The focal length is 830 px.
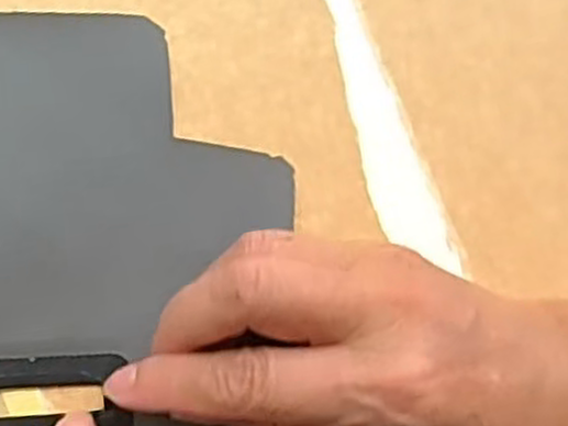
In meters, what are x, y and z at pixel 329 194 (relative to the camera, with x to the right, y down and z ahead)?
(0.014, -0.007, 0.315)

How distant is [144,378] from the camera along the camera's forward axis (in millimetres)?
259

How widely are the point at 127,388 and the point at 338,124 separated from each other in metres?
0.127

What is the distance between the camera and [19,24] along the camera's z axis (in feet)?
0.918

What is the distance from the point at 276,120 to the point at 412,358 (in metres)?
0.107

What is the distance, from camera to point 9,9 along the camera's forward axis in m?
0.279

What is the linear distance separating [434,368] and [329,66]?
0.414 ft

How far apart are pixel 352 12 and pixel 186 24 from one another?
0.212ft

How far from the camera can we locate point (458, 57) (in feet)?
1.114

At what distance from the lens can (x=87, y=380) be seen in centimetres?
27.6

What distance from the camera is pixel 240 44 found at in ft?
1.016

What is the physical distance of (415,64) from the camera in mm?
334

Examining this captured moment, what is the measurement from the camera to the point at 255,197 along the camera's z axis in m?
0.306

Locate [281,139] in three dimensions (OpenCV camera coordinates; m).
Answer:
(-0.002, -0.027, 0.312)

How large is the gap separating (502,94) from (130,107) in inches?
5.67

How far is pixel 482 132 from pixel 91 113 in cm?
14.9

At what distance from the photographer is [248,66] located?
310 mm

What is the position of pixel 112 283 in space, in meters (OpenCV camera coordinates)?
(-0.060, 0.025, 0.284)
